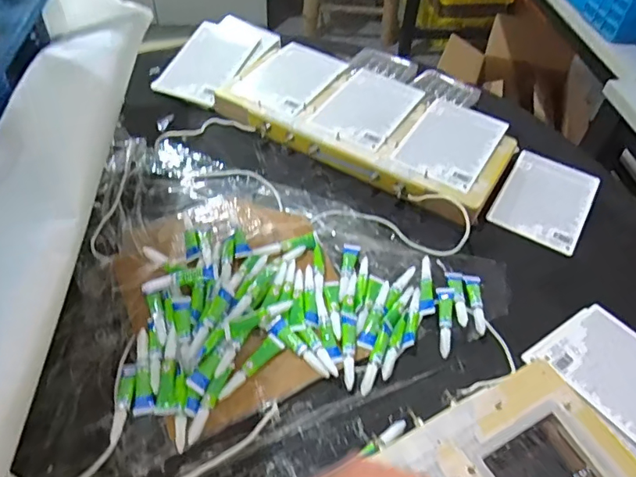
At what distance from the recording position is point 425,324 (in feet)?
1.838

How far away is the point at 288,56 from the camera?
32.93 inches

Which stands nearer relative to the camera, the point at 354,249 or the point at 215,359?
the point at 215,359

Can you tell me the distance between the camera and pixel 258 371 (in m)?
0.502

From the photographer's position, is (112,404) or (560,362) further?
(560,362)

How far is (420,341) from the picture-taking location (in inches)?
21.63

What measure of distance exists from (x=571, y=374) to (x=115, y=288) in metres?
0.502

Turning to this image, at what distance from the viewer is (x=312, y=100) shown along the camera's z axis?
2.473 feet

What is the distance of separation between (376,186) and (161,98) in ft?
1.257

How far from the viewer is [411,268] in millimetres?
597

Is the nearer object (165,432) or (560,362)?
(165,432)

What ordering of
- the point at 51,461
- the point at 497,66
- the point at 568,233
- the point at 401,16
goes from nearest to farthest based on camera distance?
1. the point at 51,461
2. the point at 568,233
3. the point at 497,66
4. the point at 401,16

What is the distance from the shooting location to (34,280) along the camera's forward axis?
0.386 meters

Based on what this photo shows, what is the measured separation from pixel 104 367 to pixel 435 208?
436mm

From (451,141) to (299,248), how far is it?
28.2 cm

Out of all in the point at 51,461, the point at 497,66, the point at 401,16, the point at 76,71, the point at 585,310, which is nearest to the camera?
the point at 51,461

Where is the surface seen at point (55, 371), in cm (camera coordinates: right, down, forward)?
(-26.2, 13.3, 50.3)

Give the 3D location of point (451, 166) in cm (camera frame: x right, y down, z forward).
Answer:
(17.8, -9.5, 67.3)

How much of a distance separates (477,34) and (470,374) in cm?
234.6

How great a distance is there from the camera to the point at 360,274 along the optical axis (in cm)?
59.3

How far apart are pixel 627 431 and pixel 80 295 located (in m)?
0.578

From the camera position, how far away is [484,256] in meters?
0.641

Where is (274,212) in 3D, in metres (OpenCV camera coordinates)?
(-0.056, -0.034, 0.649)
